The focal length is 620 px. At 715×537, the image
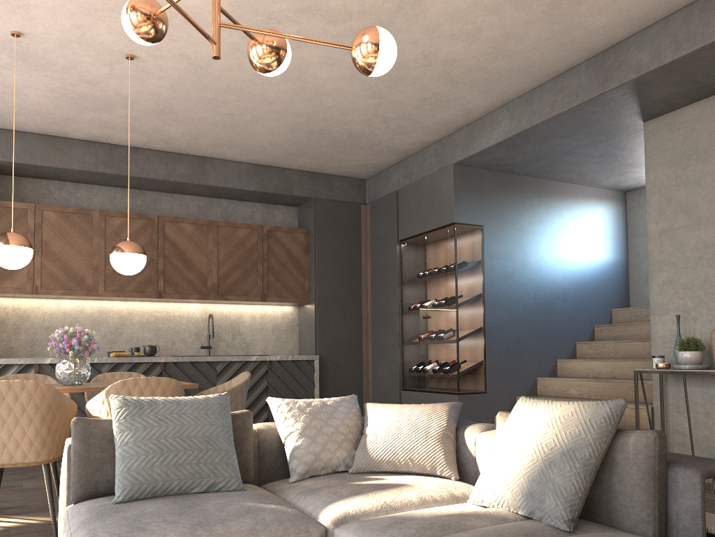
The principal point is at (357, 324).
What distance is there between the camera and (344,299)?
7.16m

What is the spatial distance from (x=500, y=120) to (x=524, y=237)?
1374mm

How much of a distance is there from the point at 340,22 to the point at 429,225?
2.61m

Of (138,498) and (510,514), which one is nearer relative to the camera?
(510,514)

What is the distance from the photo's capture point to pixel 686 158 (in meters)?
4.55

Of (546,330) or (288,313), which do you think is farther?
(288,313)

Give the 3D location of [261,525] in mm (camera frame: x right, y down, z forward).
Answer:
(-340, 708, 2183)

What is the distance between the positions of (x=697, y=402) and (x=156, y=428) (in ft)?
12.5

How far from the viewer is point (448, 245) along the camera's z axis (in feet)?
19.5

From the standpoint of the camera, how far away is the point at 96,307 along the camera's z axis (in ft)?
21.0

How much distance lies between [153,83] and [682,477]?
4.49 meters

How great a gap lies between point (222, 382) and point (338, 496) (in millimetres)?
4088

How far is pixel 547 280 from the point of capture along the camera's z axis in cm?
635

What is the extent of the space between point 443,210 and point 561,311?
167cm

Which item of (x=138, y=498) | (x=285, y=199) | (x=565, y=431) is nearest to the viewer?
(x=565, y=431)

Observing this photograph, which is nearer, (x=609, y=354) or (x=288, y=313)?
(x=609, y=354)

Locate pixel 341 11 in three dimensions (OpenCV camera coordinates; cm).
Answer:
(-10, -193, 380)

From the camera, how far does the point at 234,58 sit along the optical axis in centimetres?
438

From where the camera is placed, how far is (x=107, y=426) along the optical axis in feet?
8.61

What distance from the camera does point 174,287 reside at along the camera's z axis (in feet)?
21.1

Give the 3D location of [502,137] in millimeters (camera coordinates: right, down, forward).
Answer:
(1234, -1596, 5251)

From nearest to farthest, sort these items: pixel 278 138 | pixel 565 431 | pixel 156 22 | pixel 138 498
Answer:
1. pixel 565 431
2. pixel 138 498
3. pixel 156 22
4. pixel 278 138

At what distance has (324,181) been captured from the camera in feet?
23.4
